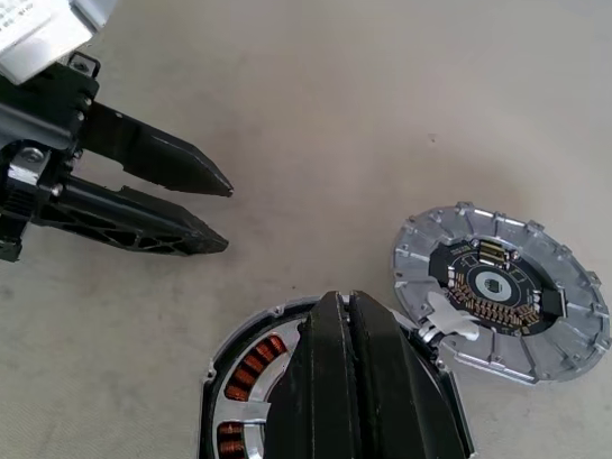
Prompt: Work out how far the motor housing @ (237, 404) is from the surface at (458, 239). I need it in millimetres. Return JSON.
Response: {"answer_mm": 122}

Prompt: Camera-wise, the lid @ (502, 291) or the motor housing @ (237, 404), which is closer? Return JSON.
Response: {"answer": "motor housing"}

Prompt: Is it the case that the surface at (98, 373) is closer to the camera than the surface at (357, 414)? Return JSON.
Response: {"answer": false}

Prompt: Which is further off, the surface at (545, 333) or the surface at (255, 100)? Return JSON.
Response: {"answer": "surface at (255, 100)"}

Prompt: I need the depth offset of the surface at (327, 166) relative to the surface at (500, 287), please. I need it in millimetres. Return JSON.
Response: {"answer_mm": 68}

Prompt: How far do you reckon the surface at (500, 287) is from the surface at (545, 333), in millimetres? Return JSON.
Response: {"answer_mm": 26}

